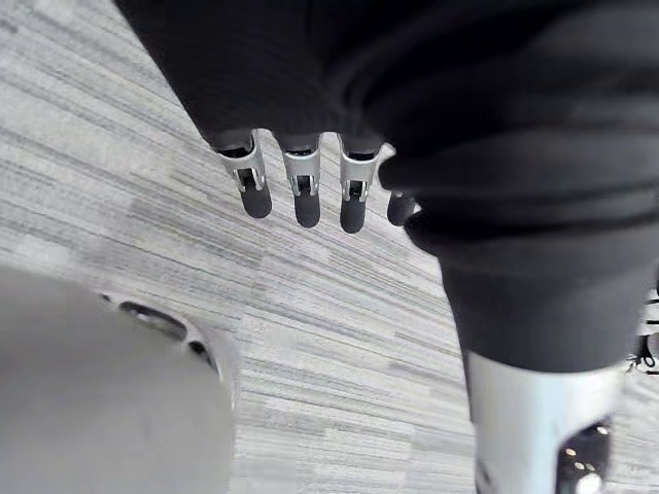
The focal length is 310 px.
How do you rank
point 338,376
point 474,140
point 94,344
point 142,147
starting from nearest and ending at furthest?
point 474,140
point 94,344
point 142,147
point 338,376

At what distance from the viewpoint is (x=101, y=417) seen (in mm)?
145

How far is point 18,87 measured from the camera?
1.387ft

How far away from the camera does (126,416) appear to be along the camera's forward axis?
15.5 cm

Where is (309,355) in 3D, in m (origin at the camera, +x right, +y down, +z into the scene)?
(-0.060, 0.194, 0.618)

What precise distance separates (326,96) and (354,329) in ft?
2.091

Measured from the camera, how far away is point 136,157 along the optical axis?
1.608 feet

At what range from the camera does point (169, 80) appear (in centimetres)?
7.2

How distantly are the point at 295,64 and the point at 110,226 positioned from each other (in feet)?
1.737

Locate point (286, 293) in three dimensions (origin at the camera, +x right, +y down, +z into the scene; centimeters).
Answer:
(-10.3, 6.9, 60.1)

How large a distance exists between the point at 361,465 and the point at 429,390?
0.242 meters

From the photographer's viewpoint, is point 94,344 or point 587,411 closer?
point 587,411

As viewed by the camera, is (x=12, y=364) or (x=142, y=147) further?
(x=142, y=147)

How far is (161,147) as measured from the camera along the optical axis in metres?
0.509

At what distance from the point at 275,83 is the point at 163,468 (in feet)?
0.607

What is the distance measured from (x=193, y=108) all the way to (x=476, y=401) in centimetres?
10.3

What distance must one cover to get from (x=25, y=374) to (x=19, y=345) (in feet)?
0.070

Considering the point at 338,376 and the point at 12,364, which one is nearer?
the point at 12,364

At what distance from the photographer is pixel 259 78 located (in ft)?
0.222

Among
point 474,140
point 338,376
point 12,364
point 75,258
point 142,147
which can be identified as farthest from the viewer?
point 338,376

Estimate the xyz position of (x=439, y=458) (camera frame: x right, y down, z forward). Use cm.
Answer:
(25.1, 50.1, 77.5)

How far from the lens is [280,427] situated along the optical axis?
0.575 meters

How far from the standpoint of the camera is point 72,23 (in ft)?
1.505
